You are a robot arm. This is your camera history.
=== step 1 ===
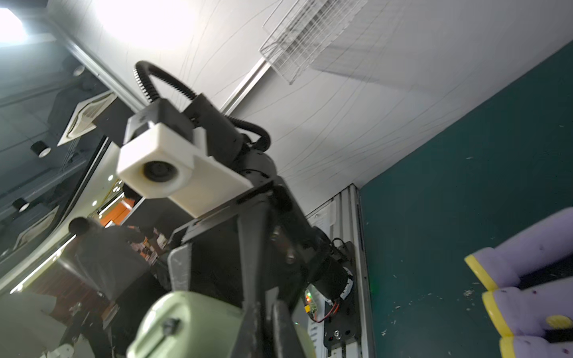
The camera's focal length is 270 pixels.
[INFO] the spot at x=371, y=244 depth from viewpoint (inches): 22
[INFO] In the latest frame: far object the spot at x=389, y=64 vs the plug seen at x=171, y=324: spot at x=389, y=64
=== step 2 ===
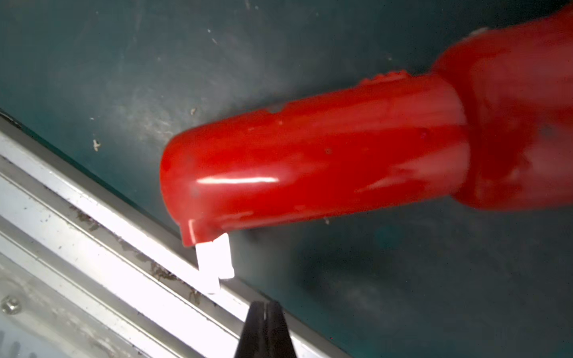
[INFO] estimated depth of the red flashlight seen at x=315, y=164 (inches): 3
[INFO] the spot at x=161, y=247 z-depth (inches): 5
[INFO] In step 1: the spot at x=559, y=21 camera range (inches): 21
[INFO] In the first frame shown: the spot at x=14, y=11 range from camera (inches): 24
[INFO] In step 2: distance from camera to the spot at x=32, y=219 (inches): 5
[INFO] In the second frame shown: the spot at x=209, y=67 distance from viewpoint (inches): 4
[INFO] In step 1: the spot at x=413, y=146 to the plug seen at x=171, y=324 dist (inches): 27
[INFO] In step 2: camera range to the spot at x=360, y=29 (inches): 4
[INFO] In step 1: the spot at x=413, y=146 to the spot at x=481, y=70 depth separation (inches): 4
